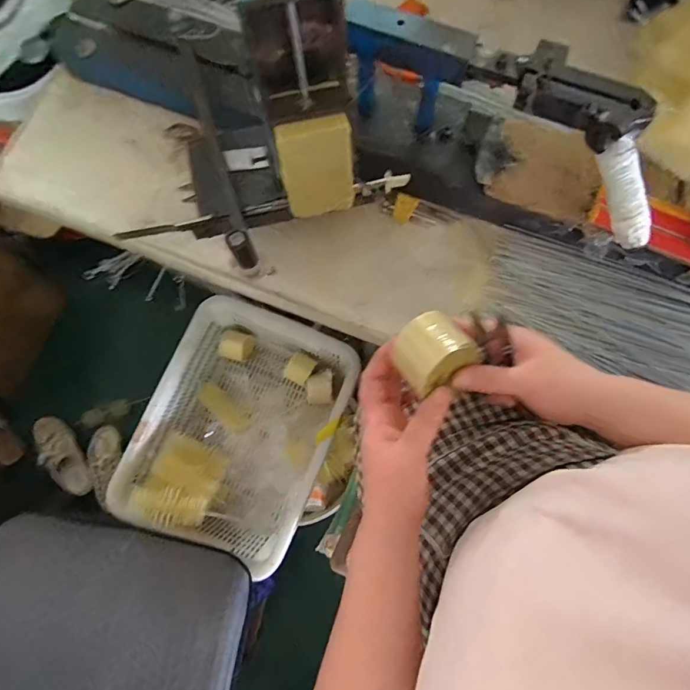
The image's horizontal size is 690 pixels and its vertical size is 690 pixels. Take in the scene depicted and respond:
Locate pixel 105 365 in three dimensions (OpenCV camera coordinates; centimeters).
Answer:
(-79.9, 7.1, 142.0)

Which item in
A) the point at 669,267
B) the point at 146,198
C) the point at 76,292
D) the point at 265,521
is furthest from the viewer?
the point at 76,292

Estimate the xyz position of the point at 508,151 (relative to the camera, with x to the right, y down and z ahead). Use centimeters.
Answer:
(18.1, -21.2, 46.5)

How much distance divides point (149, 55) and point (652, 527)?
67.4cm

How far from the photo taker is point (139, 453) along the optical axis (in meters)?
0.711

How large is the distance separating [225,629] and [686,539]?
1.969 ft

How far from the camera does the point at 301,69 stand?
0.298 meters

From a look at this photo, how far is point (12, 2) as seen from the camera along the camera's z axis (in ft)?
1.805

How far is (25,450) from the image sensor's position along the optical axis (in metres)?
1.212

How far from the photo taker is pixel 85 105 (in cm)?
56.2

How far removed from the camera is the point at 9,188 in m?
0.534

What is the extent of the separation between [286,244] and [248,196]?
0.063 m

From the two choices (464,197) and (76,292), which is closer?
(464,197)

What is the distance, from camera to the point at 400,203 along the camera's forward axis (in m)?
0.506

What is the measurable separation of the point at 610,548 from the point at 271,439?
2.130ft

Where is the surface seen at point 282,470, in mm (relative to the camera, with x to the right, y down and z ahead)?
(-119, 243, 791)

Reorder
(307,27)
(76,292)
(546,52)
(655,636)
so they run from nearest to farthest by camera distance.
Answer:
(655,636) → (307,27) → (546,52) → (76,292)

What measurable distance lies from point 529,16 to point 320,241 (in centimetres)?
43.6

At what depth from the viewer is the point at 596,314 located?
18.30 inches

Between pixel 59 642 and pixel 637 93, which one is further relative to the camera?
pixel 59 642

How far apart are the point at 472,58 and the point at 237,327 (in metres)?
0.584

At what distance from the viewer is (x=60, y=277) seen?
1.249 meters
